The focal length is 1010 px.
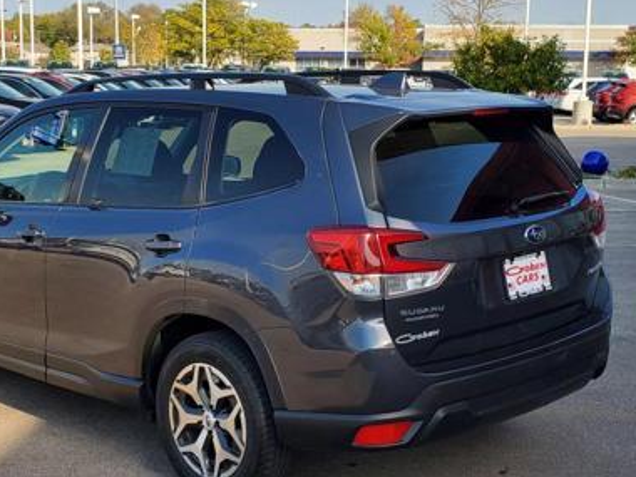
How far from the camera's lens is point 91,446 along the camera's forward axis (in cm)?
498

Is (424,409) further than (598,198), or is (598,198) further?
(598,198)

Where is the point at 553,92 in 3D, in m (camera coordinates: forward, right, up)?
(31.90, 7.31, 4.53)

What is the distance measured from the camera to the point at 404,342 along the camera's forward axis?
381cm

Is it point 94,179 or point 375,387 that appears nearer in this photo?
point 375,387

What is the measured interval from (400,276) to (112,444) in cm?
202

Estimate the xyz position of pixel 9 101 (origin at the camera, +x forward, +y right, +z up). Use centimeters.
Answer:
(2055, -638, 284)

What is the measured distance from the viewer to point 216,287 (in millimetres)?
4101

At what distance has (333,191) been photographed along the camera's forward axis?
3.87m

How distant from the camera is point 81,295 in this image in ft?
15.5

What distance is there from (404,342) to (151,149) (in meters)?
1.60

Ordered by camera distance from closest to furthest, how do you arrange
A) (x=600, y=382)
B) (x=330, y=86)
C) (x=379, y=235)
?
(x=379, y=235) → (x=330, y=86) → (x=600, y=382)

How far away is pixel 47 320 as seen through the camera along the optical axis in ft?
16.2

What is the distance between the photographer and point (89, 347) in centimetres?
475

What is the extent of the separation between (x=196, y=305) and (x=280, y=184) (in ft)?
2.04

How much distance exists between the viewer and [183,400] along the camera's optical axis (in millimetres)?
4404

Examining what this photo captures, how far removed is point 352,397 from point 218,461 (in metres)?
0.80

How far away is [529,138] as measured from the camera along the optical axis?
456 centimetres

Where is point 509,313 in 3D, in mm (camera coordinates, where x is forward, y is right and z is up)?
(4148, 776, -306)

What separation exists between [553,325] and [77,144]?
7.93ft

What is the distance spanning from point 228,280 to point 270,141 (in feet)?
1.98

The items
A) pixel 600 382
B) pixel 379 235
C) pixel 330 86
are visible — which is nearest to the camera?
pixel 379 235

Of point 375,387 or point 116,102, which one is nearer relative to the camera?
point 375,387
